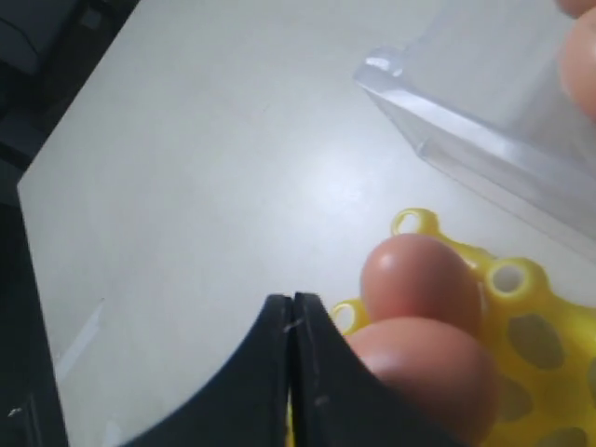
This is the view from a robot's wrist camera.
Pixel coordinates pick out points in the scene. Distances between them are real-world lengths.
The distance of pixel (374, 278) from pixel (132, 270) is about 28.8 cm.
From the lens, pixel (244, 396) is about 7.2 cm away.
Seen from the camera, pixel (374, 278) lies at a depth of 16.1 cm.
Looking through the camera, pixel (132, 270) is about 39.3 cm away.
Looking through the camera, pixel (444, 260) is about 15.8 cm away.
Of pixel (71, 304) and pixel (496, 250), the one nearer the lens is pixel (496, 250).
